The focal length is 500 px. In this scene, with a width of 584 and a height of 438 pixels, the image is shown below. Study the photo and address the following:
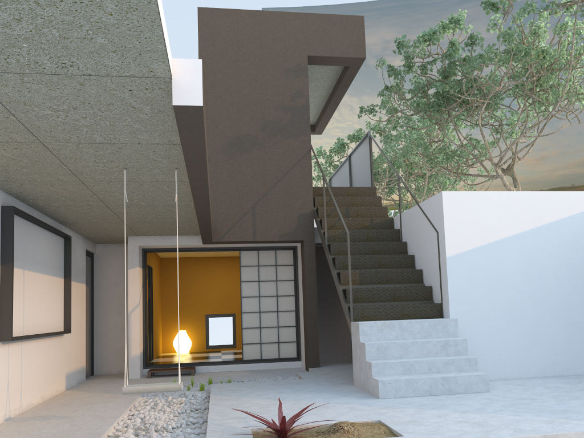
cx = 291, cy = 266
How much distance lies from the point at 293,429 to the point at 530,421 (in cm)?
178

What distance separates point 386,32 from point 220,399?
19656 mm

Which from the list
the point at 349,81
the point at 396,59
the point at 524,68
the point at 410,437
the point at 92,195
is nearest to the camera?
the point at 410,437

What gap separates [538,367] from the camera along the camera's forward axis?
5.99 metres

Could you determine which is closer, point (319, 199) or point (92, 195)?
point (92, 195)

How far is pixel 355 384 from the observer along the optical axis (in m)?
5.77

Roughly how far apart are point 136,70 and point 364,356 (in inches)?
148

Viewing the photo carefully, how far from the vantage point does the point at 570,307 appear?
20.1 ft

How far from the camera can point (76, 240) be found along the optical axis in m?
7.32

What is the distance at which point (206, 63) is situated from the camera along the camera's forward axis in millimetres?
7935

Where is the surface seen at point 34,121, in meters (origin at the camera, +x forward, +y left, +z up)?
(3.15, 1.61, 0.91)

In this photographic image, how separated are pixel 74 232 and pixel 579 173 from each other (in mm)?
17483

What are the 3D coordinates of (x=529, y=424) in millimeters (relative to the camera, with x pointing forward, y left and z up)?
(3681, -1737, -1151)

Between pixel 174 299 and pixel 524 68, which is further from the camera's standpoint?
pixel 174 299

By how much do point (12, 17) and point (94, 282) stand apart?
6878mm

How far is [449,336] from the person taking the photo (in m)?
5.69

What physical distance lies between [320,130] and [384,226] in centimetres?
480

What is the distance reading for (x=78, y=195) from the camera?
5092mm

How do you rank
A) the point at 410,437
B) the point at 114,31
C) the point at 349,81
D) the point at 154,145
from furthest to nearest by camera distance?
the point at 349,81, the point at 154,145, the point at 410,437, the point at 114,31

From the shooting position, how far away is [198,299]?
36.1ft

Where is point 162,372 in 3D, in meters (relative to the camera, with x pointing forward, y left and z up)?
(8.05, 2.07, -1.69)

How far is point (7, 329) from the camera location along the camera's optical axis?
15.4 feet

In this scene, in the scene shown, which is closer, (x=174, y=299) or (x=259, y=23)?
(x=259, y=23)
